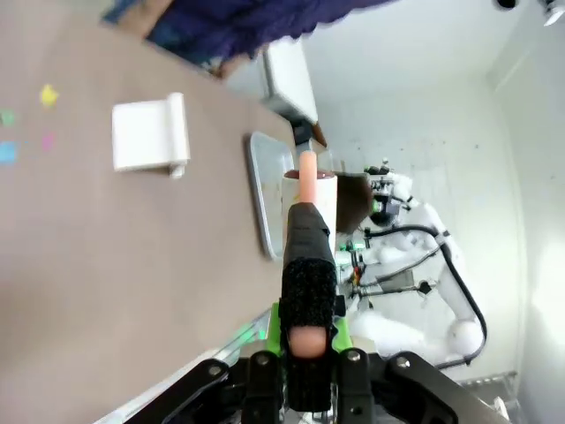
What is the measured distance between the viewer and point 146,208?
479 millimetres

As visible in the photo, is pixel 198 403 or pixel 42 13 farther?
pixel 42 13

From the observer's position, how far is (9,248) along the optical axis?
0.896ft

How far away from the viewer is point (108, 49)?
0.415 metres

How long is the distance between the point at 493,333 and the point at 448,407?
4200 mm

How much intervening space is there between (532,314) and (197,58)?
3.853 meters

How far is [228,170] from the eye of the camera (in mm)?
717

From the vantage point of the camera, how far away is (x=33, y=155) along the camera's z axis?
0.307 meters

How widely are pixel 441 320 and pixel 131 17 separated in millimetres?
3731

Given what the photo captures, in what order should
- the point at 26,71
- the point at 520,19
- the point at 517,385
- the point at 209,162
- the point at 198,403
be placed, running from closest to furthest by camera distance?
1. the point at 198,403
2. the point at 26,71
3. the point at 209,162
4. the point at 520,19
5. the point at 517,385

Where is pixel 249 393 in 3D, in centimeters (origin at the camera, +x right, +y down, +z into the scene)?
(-0.8, 5.1, 8.5)

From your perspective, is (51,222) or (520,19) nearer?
(51,222)

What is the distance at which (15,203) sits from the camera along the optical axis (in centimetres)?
28.3

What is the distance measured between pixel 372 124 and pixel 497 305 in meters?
2.625

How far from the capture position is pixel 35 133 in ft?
1.011

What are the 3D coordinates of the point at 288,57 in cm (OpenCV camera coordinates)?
(5.5, -72.8, 132.6)

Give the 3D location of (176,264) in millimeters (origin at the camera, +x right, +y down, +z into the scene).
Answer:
(-171, 78, 526)

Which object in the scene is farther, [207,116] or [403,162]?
[403,162]

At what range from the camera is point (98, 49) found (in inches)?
15.65

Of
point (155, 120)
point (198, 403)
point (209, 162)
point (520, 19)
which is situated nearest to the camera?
point (198, 403)

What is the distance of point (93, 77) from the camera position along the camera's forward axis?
39.1 cm

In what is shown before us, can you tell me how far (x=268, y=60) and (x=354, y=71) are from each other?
2.207m

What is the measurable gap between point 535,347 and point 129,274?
3.920 metres
